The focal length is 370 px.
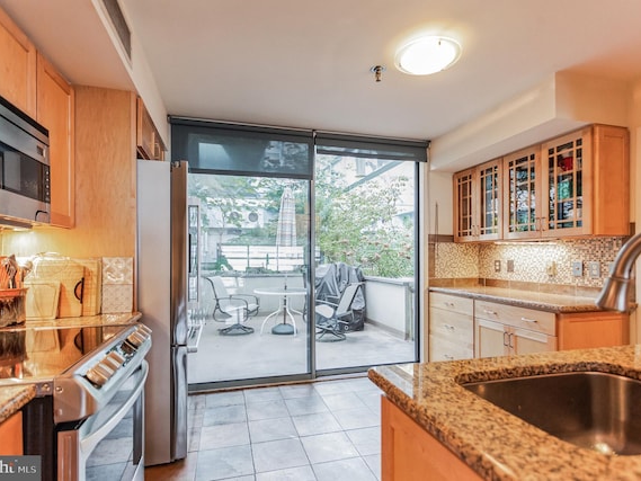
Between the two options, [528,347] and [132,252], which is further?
[528,347]

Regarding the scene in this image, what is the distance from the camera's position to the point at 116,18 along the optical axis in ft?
5.42

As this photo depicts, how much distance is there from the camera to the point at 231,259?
11.3ft

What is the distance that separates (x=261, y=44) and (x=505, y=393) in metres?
2.04

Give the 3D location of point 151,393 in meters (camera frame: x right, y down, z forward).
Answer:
(-0.97, 0.88, 2.11)

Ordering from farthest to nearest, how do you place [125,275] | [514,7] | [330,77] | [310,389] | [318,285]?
[318,285] > [310,389] > [330,77] > [125,275] > [514,7]

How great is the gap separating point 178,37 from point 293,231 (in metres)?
1.93

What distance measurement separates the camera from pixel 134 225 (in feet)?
6.82

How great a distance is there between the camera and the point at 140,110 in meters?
2.17

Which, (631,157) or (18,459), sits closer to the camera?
(18,459)

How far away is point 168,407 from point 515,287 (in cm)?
306

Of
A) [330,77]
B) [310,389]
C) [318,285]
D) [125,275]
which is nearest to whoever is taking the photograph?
[125,275]

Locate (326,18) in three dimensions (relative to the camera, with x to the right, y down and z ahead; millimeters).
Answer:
(28, -1109, 1836)

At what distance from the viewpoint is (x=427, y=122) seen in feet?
10.7

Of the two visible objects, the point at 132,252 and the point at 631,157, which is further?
the point at 631,157

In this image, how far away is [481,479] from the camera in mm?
589

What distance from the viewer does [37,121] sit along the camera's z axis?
1662 millimetres

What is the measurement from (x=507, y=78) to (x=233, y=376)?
326 centimetres

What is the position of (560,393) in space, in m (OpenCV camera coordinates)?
(0.68, 0.44, 1.04)

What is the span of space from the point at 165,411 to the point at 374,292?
11.3 ft

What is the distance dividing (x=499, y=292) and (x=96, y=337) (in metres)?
3.04

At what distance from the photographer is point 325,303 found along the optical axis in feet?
14.3

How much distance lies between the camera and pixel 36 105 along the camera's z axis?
1652 mm
